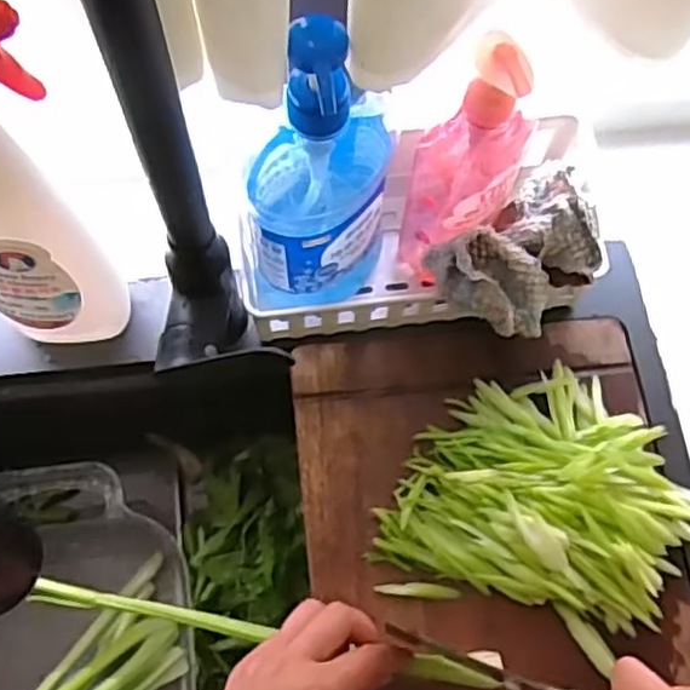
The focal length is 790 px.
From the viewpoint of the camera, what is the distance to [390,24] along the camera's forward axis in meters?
0.39

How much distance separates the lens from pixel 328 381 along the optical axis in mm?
592

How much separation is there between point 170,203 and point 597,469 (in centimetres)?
32.9

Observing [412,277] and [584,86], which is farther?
[584,86]

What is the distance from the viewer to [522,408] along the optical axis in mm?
576

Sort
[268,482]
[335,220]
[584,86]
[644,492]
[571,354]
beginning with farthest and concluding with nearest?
[584,86] > [268,482] > [571,354] > [644,492] > [335,220]

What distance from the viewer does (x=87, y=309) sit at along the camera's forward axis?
54.9cm

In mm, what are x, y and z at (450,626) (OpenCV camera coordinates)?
(73, 193, 540)

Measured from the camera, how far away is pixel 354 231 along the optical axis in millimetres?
528

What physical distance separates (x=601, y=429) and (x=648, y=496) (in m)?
0.06

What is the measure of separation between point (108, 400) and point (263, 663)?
331 millimetres

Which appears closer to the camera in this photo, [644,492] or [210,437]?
[644,492]

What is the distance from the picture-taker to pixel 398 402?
0.59 m

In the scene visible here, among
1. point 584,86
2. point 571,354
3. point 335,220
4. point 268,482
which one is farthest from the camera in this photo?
point 584,86

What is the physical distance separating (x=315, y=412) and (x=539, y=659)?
22.8cm

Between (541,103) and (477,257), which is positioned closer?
(477,257)

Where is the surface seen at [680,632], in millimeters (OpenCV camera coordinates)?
(230, 197, 537)

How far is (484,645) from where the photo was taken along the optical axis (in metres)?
0.54

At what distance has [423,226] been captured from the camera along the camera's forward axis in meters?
0.56

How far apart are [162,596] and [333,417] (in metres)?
0.26

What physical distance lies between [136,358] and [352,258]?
19.3 cm

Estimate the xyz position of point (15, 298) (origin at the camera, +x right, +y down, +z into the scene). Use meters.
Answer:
(-0.219, -0.031, 0.528)

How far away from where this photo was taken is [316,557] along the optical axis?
545 mm
